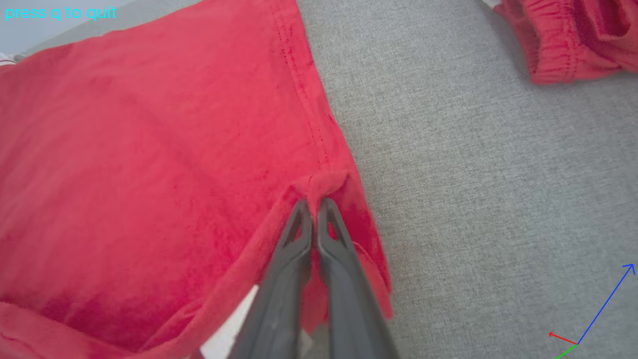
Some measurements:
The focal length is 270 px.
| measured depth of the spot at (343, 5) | 205 mm |
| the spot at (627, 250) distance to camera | 107 mm |
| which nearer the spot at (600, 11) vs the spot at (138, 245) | The spot at (600, 11) |
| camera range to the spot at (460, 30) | 171 mm |
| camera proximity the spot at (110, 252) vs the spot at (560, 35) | The spot at (560, 35) |
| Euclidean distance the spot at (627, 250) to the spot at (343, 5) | 221 mm |
